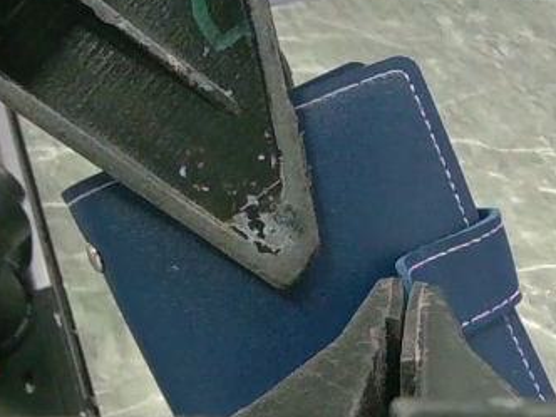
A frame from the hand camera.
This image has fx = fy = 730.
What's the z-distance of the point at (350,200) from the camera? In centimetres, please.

That's 15.7 cm.

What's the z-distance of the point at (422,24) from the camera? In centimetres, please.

That's 72.5 cm.

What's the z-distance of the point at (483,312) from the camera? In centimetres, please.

That's 15.4 cm.

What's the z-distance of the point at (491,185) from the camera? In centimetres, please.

That's 58.5 cm.

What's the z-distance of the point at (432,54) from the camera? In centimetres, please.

That's 69.3 cm.

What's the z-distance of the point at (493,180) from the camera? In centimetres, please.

That's 58.8 cm.

